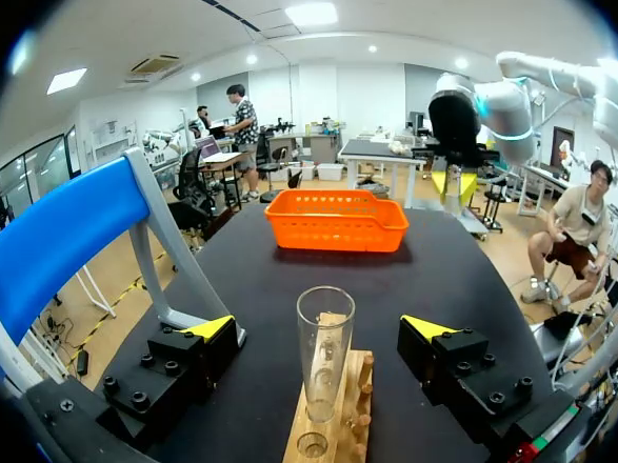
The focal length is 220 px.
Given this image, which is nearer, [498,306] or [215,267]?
[498,306]

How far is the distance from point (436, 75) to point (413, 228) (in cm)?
541.3

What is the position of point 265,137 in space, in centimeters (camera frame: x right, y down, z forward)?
(-81.1, -176.0, 386.4)

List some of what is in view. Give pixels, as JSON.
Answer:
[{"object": "wooden rack", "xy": [332, 437]}, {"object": "clear test tube", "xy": [325, 353]}]

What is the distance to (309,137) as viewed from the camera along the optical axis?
3543 millimetres

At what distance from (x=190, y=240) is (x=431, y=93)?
5.486 metres

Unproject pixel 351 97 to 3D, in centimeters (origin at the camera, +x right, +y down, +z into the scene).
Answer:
(91.4, -300.7, 428.5)

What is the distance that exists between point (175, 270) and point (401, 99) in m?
5.232

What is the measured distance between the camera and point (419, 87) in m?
3.864

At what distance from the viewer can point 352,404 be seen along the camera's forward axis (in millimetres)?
181

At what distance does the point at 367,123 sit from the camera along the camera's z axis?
14.830 feet

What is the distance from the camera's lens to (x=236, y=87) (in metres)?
2.249

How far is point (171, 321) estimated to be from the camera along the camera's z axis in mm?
290

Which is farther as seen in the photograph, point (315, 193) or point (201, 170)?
point (201, 170)

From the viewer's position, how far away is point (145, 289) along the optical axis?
4.794ft

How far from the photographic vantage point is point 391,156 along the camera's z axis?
157.5cm

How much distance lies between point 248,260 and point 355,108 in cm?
497.8

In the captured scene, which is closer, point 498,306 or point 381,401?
point 381,401
